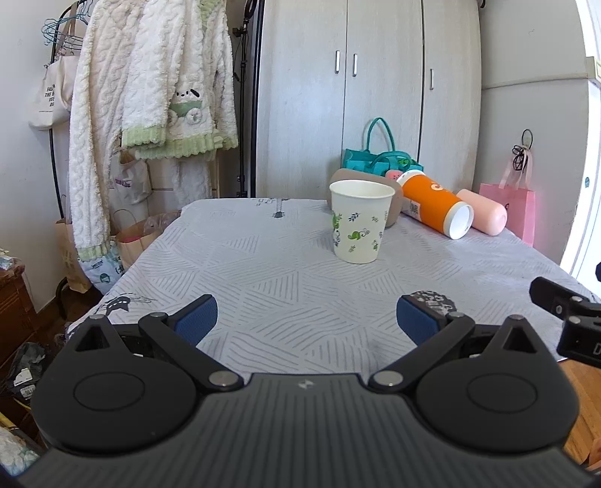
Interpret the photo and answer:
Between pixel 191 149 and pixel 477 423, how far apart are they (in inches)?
31.62

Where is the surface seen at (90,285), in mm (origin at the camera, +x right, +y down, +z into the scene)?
(-976, 237, 989)

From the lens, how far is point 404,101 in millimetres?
1024

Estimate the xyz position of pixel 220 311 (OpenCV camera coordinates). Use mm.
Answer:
(-65, 61, 206)

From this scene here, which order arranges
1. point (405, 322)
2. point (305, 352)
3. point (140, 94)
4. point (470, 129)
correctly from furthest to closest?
point (470, 129) → point (140, 94) → point (305, 352) → point (405, 322)

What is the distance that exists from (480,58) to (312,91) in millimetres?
894

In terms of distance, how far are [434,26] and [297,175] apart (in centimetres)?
94.7

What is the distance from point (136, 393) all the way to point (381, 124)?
45.32 inches

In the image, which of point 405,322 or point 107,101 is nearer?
point 405,322

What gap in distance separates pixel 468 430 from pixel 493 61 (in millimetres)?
1503

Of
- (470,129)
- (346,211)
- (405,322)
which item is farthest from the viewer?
(470,129)

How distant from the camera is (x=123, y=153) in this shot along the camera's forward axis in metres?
0.968

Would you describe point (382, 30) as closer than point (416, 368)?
No

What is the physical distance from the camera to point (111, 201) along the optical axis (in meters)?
1.152

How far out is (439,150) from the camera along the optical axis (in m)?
1.118

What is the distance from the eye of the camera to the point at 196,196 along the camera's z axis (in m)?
1.050

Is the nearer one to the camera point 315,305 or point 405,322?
point 405,322

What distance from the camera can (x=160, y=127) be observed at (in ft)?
1.875

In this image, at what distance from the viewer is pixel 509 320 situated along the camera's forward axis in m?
0.077

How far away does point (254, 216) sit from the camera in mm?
416

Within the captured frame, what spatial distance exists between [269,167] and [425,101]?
0.727m

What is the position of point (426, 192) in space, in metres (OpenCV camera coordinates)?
(0.193, -0.066, 0.411)

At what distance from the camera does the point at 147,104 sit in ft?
1.768
